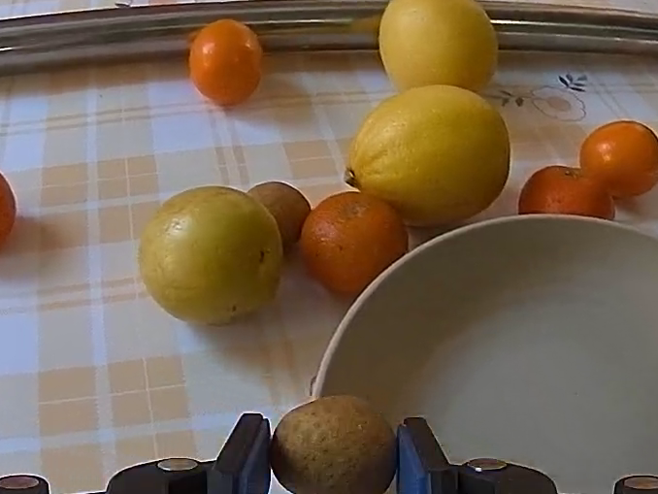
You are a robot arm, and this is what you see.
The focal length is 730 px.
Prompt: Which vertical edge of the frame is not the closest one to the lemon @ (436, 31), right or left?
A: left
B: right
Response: A

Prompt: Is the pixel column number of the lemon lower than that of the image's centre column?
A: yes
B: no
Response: B

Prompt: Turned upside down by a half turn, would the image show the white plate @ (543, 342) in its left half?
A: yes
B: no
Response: A

